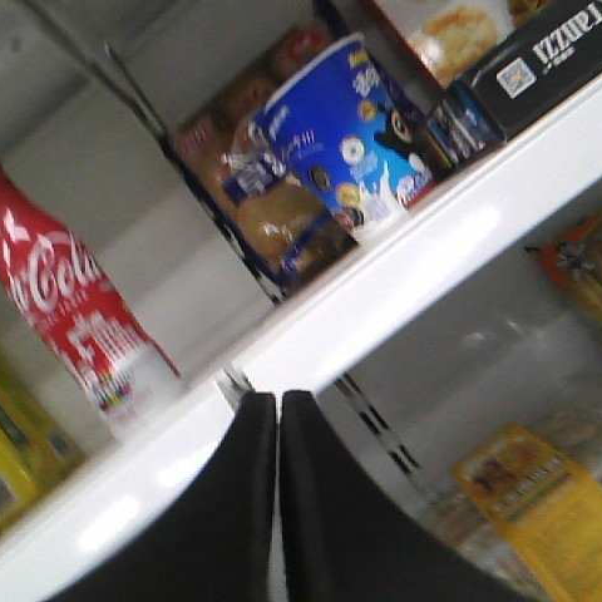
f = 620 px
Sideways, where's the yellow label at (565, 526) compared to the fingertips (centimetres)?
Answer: 19 to the right
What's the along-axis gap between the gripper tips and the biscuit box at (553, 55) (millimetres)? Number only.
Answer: 194
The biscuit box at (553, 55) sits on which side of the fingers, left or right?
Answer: right
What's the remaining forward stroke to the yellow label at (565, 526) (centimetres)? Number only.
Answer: 22
